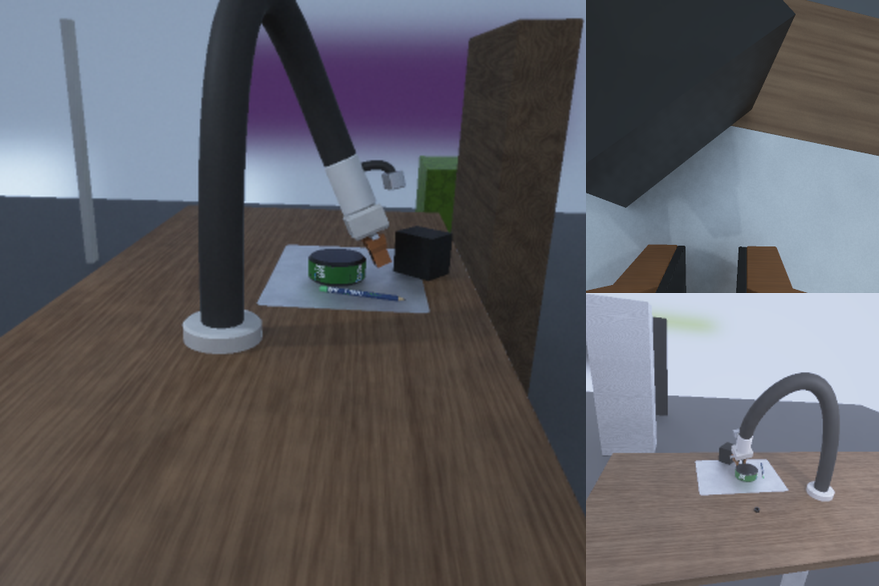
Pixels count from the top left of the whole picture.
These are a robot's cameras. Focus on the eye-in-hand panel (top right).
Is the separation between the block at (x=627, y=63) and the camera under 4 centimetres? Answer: No
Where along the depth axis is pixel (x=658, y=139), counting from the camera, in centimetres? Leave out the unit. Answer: 8.5
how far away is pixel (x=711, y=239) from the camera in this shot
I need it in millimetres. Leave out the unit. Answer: 125
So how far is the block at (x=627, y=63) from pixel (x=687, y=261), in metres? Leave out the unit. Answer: 0.080
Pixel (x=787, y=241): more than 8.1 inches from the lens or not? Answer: No
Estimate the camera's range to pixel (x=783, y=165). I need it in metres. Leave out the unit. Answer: 0.136
